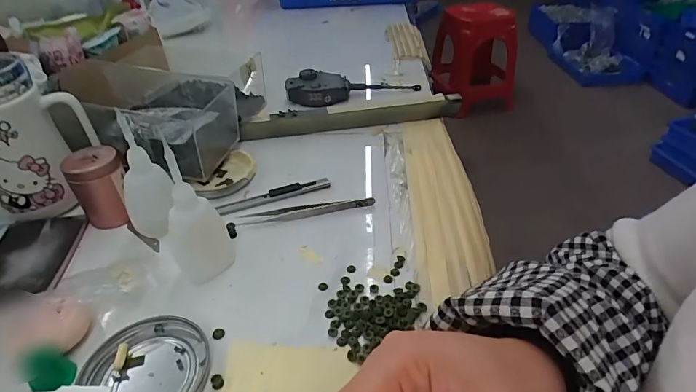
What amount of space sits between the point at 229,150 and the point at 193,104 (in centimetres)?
6.6

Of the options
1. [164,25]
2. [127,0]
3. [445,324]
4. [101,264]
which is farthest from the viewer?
[164,25]

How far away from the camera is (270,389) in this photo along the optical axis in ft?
0.846

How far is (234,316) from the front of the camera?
302mm

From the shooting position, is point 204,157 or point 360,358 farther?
point 204,157

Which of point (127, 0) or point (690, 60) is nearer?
point (127, 0)

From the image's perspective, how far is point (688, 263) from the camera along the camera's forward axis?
0.816 ft

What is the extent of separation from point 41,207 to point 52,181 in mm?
27

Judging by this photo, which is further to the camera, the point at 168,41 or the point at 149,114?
the point at 168,41

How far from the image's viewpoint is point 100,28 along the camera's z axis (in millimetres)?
563

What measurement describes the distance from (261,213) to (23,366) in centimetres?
19.9

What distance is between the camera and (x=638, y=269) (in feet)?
0.951

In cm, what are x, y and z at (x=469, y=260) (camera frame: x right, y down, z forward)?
(9.6, 5.1, 32.6)

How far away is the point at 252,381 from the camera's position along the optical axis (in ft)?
0.861

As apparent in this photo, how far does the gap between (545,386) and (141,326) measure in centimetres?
25.5

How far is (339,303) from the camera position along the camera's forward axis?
30.5 cm

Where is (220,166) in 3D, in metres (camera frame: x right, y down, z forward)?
(-0.142, -0.033, 0.457)

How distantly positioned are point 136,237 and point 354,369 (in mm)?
234

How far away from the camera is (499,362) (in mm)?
173

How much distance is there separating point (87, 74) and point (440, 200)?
447 millimetres

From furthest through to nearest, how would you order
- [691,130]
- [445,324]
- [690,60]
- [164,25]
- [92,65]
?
1. [690,60]
2. [691,130]
3. [164,25]
4. [92,65]
5. [445,324]

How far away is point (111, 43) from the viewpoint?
21.33 inches

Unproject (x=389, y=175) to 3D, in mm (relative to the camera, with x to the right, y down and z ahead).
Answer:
(43, -22, 430)
